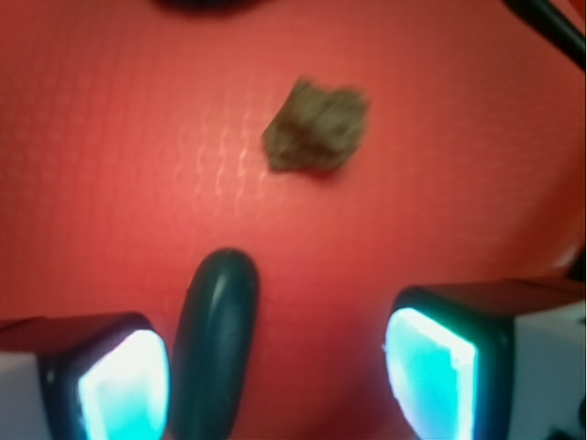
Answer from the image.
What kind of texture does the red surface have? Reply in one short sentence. It has a fine raised texture of small repeating bumps.
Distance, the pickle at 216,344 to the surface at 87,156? Best guess: 0.092 m.
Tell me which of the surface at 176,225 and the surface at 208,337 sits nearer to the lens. That would be the surface at 208,337.
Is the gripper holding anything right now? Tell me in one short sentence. No, the gripper's jaws are open and not holding anything.
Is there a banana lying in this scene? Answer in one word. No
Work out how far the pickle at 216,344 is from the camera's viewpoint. Close to 0.097 m.
